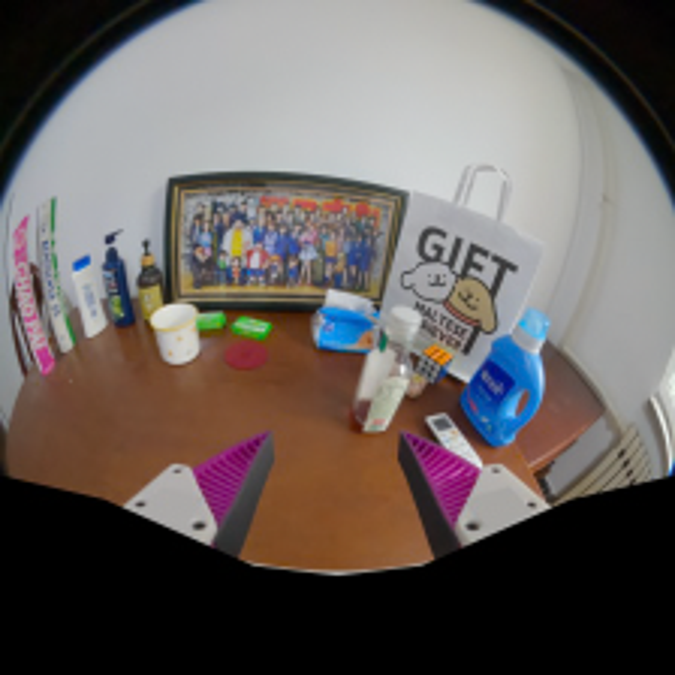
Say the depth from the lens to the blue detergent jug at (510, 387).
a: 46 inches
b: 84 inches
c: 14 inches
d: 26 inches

c

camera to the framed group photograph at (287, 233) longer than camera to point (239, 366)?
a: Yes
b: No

a

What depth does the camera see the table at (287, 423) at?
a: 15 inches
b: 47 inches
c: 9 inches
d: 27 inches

a

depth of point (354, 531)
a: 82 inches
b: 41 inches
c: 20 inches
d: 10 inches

d

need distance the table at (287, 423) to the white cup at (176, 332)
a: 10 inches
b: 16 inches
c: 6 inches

a

